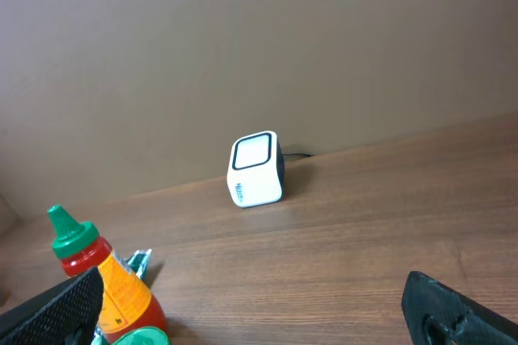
Where's the green lid at x=78, y=234 relative to the claw, left or right?
Answer: Left.
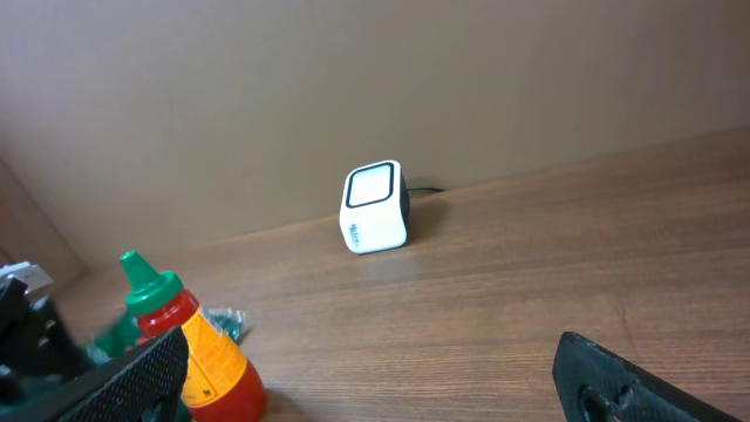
Where's the bottle at x=223, y=388 relative to the claw, left or right?
Answer: Left.
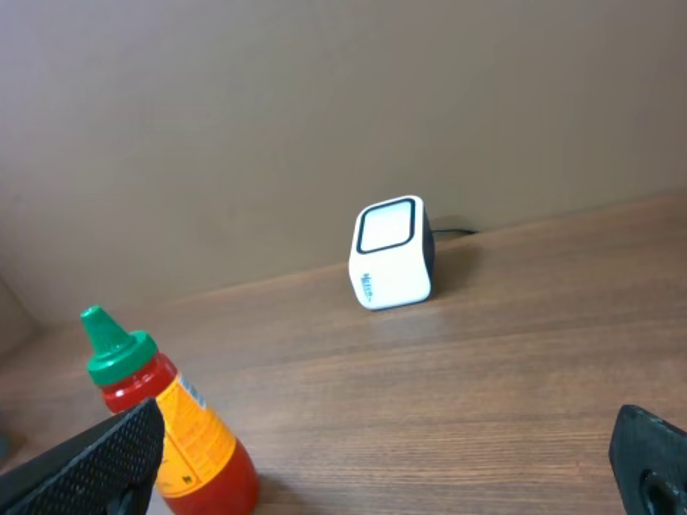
Where's the bottle at x=206, y=474 relative to the claw, left or right?
Answer: Left.
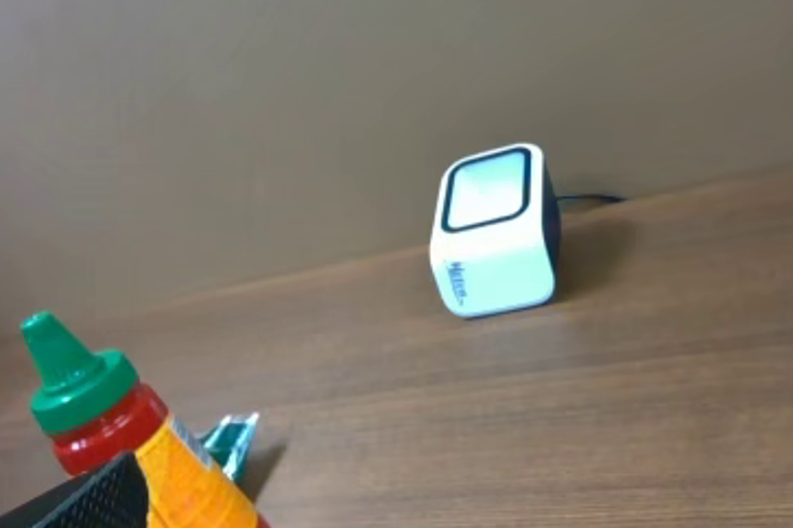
Where's the green lid at x=90, y=378 relative to the claw, left or right?
Answer: Left.
